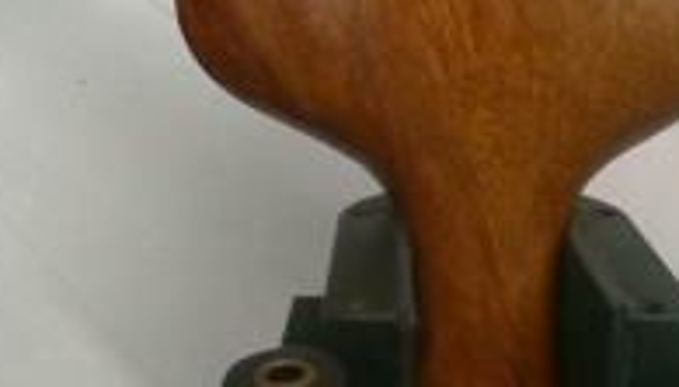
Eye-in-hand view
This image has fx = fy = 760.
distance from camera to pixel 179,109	268 mm
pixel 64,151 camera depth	264 mm
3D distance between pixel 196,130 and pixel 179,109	12 mm
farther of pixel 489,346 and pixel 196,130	pixel 196,130
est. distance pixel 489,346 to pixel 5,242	205 mm
